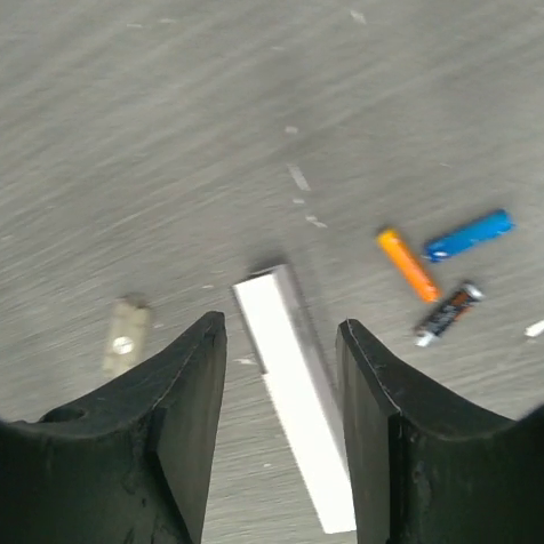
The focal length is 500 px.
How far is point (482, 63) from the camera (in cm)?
23.1
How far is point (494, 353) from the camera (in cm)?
25.9
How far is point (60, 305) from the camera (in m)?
0.330
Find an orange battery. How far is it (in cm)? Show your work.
Position in the image: (392, 246)
Edge pixels: (383, 232), (435, 300)
Size in the image = sqrt((435 - 383)^2 + (300 - 232)^2) = 86 px
Real size: about 4.4 cm
Distance = focal length * real size / size in the image = 500 * 4.4 / 86 = 25.6 cm
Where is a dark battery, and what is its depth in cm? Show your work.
Position in the image: (466, 295)
Edge pixels: (416, 342), (476, 286)
Size in the image = sqrt((476 - 416)^2 + (342 - 286)^2) = 82 px
Real size: about 4.4 cm
Distance = focal length * real size / size in the image = 500 * 4.4 / 82 = 26.8 cm
